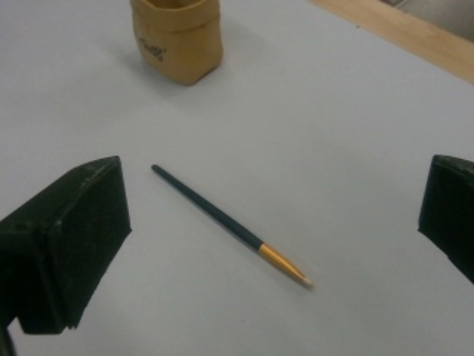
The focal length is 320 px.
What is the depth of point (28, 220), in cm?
6.0
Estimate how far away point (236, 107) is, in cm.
29.7
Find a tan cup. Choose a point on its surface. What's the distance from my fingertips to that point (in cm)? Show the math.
Where the fingertips would meet: at (276, 196), depth ≈ 11.2 cm
Tan cup: at (177, 24), depth ≈ 25.6 cm
Forward = object depth - fingertip depth = 25.6 - 11.2 = 14.4 cm
Right of the fingertips ≈ -6.8 cm
Down from the fingertips ≈ -12.9 cm
Straight-line distance = √(forward² + right² + down²) = √(14.4² + (-6.8)² + (-12.9)²) = 20.5 cm
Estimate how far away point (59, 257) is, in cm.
6.3
